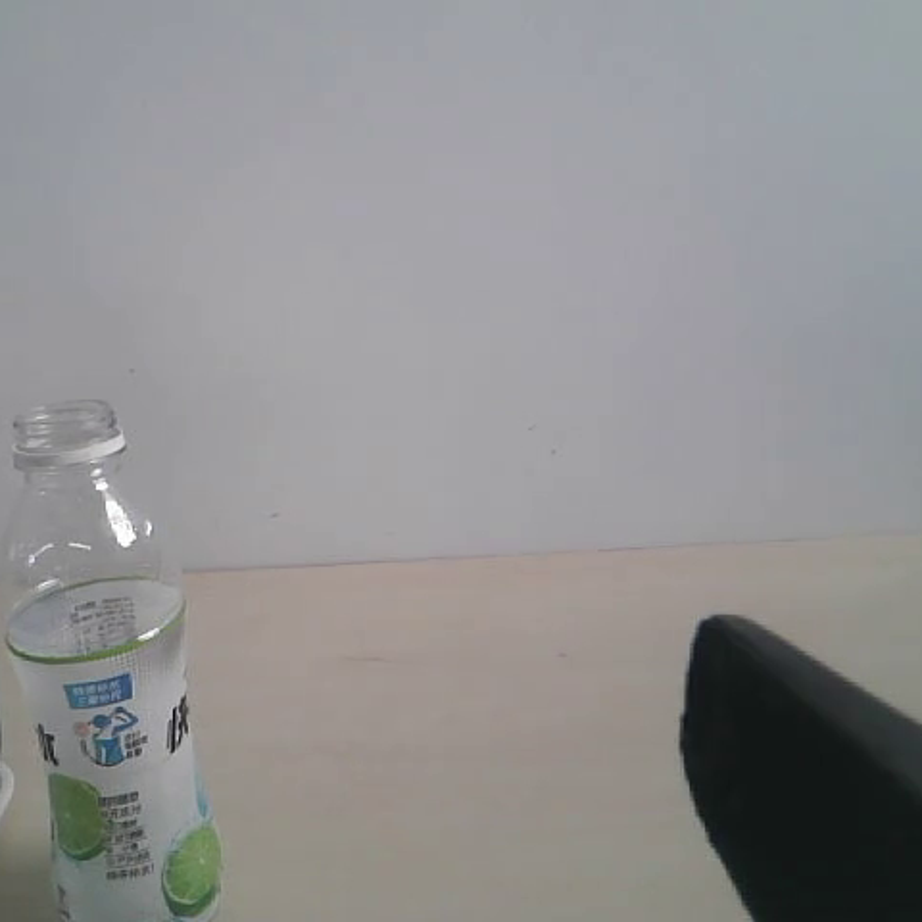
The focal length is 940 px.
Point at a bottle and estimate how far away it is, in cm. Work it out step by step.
Location: (91, 577)
Opposite edges: (19, 678), (183, 655)
Size in the image = √((183 − 19)² + (678 − 655)²) = 166 px
True size ≈ 6.0 cm
Distance = focal length × true size / size in the image = 940 × 6.0 / 166 = 34.0 cm
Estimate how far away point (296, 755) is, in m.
0.49
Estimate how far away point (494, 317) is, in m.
0.65
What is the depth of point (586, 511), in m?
0.70
